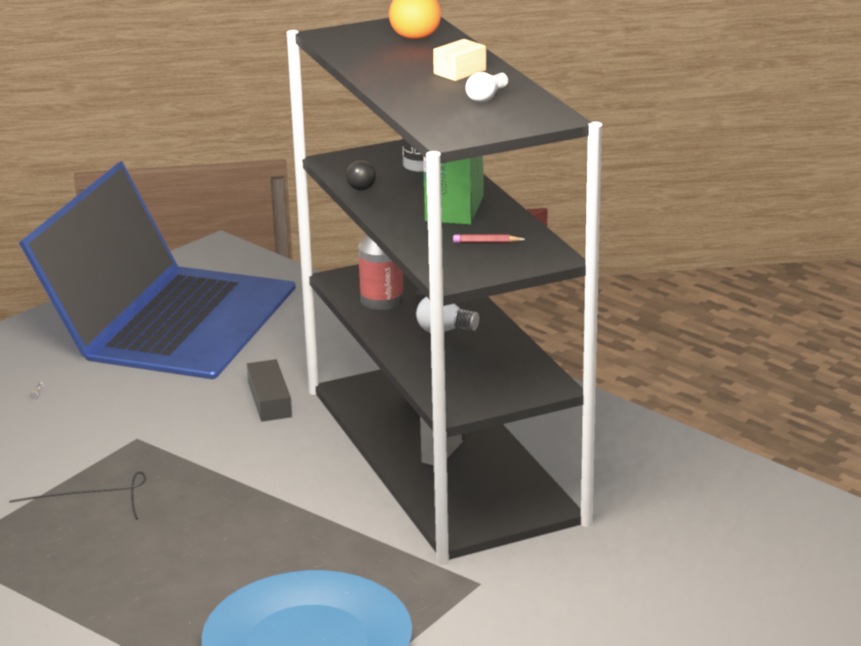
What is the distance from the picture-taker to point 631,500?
2.43m

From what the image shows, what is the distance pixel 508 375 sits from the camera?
7.667 ft

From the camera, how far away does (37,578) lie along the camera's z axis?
2296 millimetres

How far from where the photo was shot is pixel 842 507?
2399 millimetres

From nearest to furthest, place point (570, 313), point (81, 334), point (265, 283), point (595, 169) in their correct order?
point (595, 169) < point (81, 334) < point (265, 283) < point (570, 313)

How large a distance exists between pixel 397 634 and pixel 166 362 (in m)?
0.78

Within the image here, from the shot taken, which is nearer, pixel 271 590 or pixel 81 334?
pixel 271 590

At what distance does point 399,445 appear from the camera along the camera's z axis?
2538 mm

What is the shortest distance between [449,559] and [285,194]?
148.4 cm

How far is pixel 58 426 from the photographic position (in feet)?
8.63

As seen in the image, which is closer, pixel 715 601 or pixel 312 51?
pixel 715 601

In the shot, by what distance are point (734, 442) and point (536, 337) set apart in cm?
69.7

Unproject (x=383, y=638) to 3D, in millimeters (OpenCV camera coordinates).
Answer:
(-55, 375, 2153)

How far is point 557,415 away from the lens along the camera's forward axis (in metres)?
2.63

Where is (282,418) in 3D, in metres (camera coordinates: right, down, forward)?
(-0.216, 0.139, 2.636)

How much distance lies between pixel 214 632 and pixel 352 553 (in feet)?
0.79

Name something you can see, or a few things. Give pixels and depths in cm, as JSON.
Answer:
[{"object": "bulb", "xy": [450, 317], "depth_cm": 241.2}]

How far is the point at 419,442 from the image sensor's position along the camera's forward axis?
254.5 cm
